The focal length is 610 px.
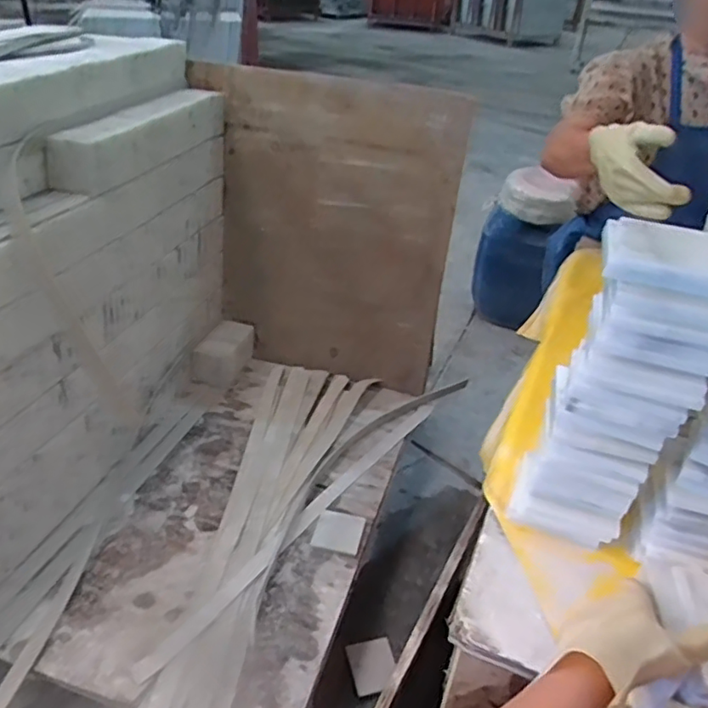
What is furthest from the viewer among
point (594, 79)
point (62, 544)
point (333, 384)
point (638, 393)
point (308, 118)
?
point (333, 384)

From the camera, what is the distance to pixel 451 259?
243.3 centimetres

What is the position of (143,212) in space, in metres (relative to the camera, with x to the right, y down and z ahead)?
(-0.459, -0.308, 1.325)

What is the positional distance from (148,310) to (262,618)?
738 mm

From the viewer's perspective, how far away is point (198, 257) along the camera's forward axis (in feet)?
5.231

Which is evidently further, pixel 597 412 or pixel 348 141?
pixel 348 141

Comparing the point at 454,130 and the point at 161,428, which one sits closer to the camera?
the point at 454,130

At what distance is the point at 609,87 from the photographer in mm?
1014

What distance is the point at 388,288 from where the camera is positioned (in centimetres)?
163.6

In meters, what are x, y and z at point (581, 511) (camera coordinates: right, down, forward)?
(0.249, 0.172, 0.665)

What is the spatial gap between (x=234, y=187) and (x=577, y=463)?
4.150 ft

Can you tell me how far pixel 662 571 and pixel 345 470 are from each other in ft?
3.320

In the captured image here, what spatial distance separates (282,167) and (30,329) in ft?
2.410

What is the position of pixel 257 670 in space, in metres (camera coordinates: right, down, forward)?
(-0.166, 0.546, 1.051)

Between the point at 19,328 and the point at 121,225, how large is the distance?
0.306m

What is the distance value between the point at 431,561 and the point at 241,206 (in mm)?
1064

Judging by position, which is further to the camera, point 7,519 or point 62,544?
point 62,544

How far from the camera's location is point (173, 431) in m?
1.563

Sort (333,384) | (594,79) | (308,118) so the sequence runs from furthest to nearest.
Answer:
(333,384)
(308,118)
(594,79)

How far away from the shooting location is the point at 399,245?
1569mm

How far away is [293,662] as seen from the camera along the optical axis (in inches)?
42.43

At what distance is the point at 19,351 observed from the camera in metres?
1.094

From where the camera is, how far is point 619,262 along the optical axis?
0.526 meters
